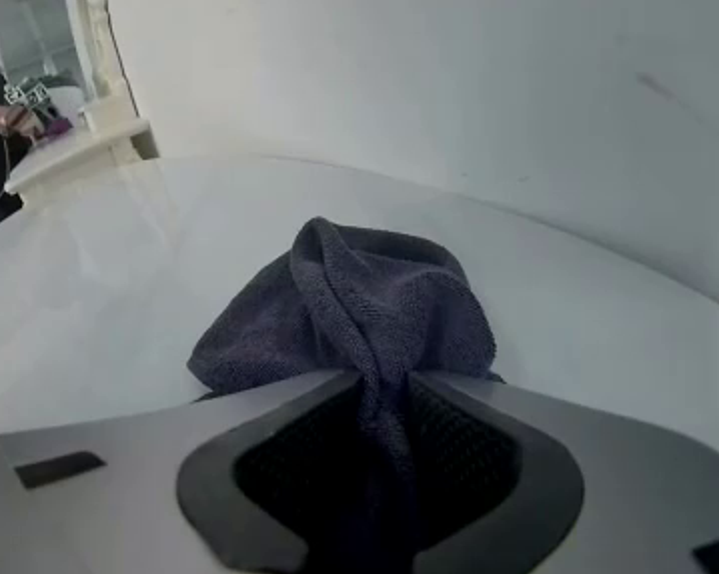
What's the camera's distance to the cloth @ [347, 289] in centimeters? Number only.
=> 12.6
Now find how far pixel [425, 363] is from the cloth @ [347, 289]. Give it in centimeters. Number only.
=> 4.3
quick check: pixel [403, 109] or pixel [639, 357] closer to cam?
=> pixel [639, 357]
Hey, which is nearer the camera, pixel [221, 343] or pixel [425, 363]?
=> pixel [425, 363]
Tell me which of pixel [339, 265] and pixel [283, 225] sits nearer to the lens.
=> pixel [339, 265]
